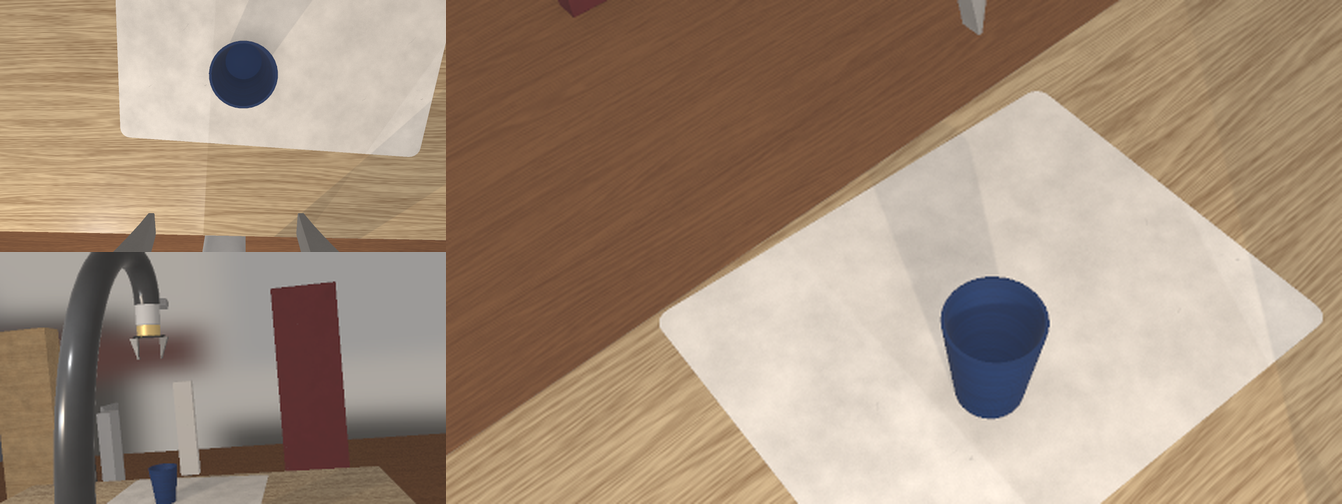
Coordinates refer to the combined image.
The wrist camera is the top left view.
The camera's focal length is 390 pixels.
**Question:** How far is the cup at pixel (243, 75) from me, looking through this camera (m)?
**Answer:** 0.538 m

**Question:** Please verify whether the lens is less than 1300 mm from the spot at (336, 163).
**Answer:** yes

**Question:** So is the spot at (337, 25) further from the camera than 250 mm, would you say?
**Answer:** yes

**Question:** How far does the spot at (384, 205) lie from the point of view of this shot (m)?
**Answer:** 0.598 m

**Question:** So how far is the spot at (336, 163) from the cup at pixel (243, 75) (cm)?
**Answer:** 19.3 cm

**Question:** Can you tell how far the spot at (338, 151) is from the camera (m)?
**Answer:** 0.573 m

